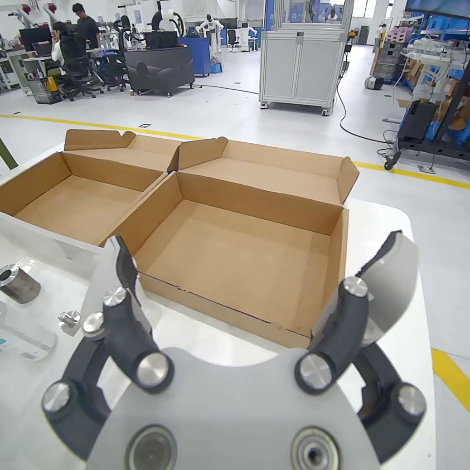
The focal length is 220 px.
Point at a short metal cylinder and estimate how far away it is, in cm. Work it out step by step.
Position in the image: (16, 283)
Endpoints: (8, 296), (25, 271)
Span in pixels = √((25 - 8)² + (296 - 271)²) = 30 px
Physical span ≈ 4.1 cm
Distance from the camera = focal length · physical span / span in pixels = 220 · 4.1 / 30 = 30.1 cm
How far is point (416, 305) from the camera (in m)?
0.290
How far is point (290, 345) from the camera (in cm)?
24.5
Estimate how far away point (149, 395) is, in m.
0.052
